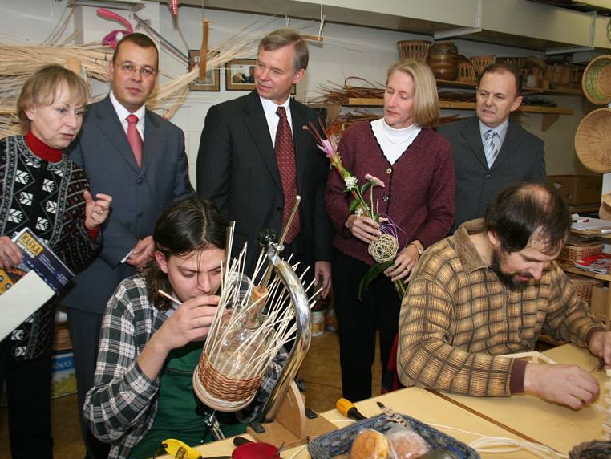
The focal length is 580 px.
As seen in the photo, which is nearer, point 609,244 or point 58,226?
point 58,226

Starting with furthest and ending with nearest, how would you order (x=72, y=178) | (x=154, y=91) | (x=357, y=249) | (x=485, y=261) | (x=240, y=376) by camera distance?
(x=154, y=91) > (x=357, y=249) > (x=72, y=178) > (x=485, y=261) > (x=240, y=376)

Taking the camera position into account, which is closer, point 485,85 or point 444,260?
point 444,260

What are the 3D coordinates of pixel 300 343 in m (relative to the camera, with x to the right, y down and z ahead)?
(-0.01, 0.24, 1.24)

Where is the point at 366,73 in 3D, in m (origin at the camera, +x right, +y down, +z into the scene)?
(0.53, -1.34, 5.00)

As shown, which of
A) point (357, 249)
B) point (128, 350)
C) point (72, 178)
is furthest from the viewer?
point (357, 249)

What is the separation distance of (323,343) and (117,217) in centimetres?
241

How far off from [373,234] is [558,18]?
4374 millimetres

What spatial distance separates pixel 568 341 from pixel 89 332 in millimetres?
1933

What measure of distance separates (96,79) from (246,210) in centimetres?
154

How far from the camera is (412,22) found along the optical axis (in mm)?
4684

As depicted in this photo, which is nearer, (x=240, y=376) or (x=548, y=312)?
(x=240, y=376)

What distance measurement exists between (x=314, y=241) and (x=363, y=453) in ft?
6.12

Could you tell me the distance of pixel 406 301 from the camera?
1800 millimetres

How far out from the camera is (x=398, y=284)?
2.49 metres

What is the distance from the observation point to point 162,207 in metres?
2.67

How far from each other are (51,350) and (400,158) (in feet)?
5.60

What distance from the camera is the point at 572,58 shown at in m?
6.59

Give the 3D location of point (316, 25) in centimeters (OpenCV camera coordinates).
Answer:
(9, -162, 463)

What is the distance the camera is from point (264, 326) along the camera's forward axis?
1285 mm

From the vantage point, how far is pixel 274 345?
1295 millimetres

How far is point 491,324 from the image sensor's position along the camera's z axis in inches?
75.8

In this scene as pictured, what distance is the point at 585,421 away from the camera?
153 centimetres
